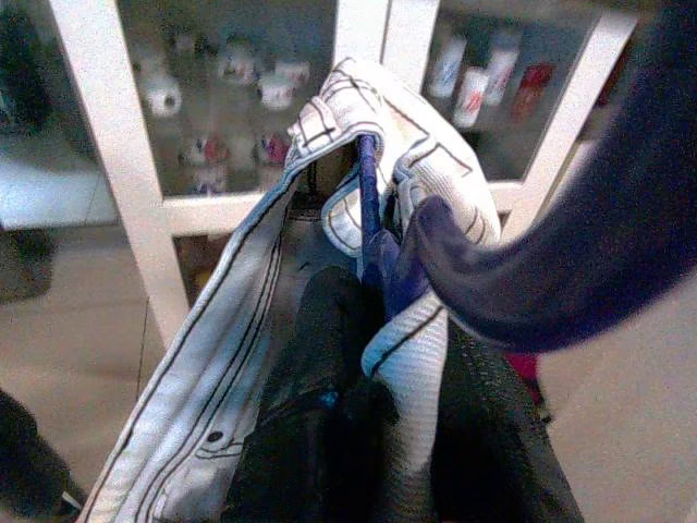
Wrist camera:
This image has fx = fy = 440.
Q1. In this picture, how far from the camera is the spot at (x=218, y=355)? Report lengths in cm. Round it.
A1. Close to 11 cm.

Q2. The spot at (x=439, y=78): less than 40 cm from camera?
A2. no

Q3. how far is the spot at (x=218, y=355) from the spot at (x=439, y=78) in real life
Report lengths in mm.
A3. Somewhere around 656 mm.

